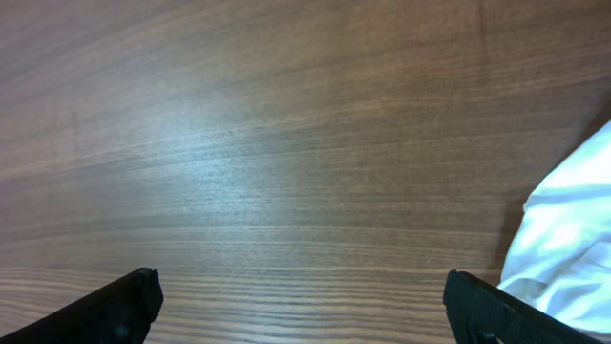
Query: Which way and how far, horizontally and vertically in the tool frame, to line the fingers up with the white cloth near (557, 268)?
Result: 6.1 in to the right and 2.4 in down
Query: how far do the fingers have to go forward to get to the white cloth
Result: About 2.9 in
